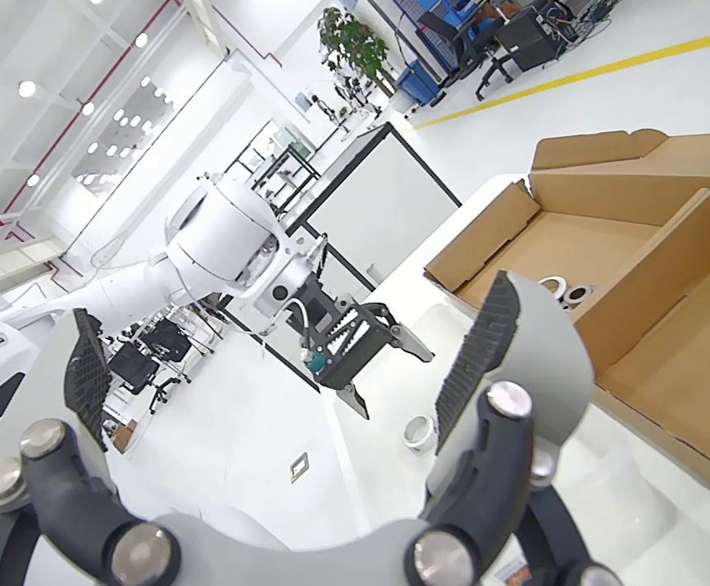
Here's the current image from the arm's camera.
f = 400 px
<question>I'd like to know which is nearer the camera: the surface at (x=643, y=493) or the potted plant at (x=354, y=40). Answer in JSON.</question>
<answer>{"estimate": "surface at (x=643, y=493)"}</answer>
<question>nearer the camera? the surface at (x=132, y=115) or the surface at (x=287, y=419)
Answer in JSON.</question>
<answer>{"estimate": "surface at (x=287, y=419)"}</answer>
<question>Quick one: the surface at (x=441, y=158) or the surface at (x=345, y=310), which is farther out from the camera? Answer in JSON.</question>
<answer>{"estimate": "surface at (x=441, y=158)"}</answer>
<question>Identify whichever of the surface at (x=299, y=436) and the surface at (x=387, y=25) lies farther from the camera. Answer in JSON.</question>
<answer>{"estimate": "surface at (x=387, y=25)"}</answer>
<question>Compute the norm of the vector from the potted plant at (x=354, y=40) to the surface at (x=643, y=493). [m] Answer in JSON.</question>
<answer>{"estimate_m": 4.51}</answer>
